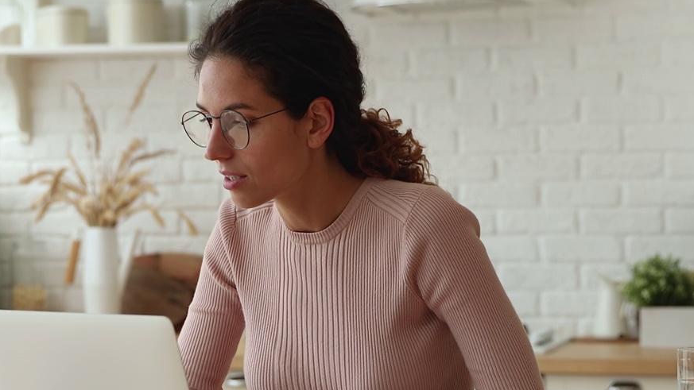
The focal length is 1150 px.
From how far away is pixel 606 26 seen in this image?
3.36 meters

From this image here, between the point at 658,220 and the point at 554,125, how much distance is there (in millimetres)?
409

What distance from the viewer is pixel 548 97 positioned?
340cm

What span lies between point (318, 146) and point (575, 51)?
5.94ft

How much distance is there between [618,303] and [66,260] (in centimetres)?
174

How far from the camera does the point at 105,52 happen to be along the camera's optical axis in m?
3.49

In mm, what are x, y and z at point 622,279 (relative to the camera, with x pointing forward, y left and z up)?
(3376, -807, -250)

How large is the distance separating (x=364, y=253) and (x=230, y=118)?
29 cm

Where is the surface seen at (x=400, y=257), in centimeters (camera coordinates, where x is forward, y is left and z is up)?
(169, -8, -9)

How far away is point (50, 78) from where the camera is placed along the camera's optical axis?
3708mm

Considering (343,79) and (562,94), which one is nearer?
(343,79)

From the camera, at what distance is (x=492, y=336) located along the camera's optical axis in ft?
5.27

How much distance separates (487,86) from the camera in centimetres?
343

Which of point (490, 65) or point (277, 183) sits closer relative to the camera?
point (277, 183)

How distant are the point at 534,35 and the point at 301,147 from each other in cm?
183

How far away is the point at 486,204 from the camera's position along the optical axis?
3.44 m

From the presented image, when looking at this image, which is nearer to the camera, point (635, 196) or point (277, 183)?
point (277, 183)

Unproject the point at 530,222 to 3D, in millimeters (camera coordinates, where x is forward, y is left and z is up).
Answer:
(3422, -546, -81)

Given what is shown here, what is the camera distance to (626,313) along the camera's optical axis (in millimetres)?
3314

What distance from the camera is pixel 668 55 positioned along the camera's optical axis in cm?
333

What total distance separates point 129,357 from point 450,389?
25.1 inches
